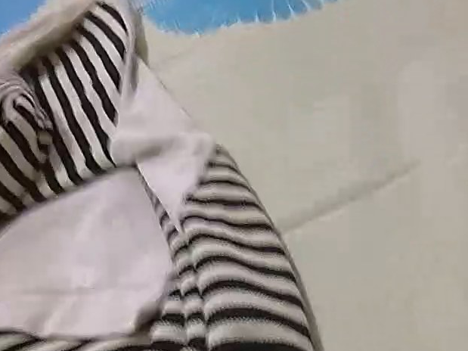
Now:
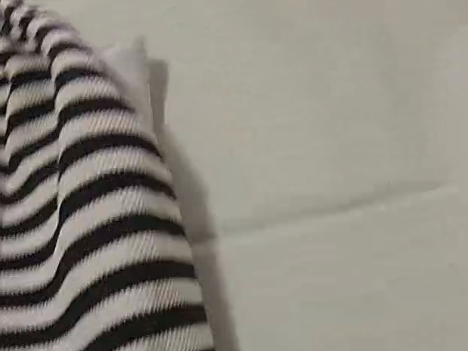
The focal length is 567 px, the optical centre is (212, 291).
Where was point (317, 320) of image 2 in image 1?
[358, 277]
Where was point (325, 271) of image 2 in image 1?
[356, 244]
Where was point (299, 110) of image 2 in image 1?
[309, 146]
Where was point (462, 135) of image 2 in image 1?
[431, 133]
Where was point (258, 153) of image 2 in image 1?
[287, 180]
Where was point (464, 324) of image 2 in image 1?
[466, 252]
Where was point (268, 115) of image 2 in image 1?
[287, 154]
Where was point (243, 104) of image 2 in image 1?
[267, 151]
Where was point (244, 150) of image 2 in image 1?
[276, 181]
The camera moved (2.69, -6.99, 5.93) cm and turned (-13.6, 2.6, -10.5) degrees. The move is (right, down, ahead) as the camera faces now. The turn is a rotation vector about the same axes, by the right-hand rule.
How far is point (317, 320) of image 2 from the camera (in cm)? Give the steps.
Same point in image 1: (358, 277)
Lens distortion: small
Corrected for the turn = (358, 277) rotated by (13.6, -2.6, 10.5) degrees = (347, 166)
Shift in y = 166 - 320 = -154 px
Pixels from centre = 166 - 291 = -125 px
Depth = (focal length * move down - pixels from centre * move ahead) / shift = (567 * (-6.99) - (-125) * 5.93) / (-154) = (-3963.33 - (-741.25)) / (-154) = -3222.08 / (-154) = 20.9 cm
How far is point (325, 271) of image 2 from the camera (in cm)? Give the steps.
Same point in image 1: (356, 244)
Lens distortion: small
Corrected for the turn = (356, 244) rotated by (13.6, -2.6, 10.5) degrees = (353, 131)
Shift in y = 131 - 271 = -140 px
Pixels from centre = 131 - 291 = -160 px
Depth = (focal length * move down - pixels from centre * move ahead) / shift = (567 * (-6.99) - (-160) * 5.93) / (-140) = (-3963.33 - (-948.8)) / (-140) = -3014.53 / (-140) = 21.5 cm
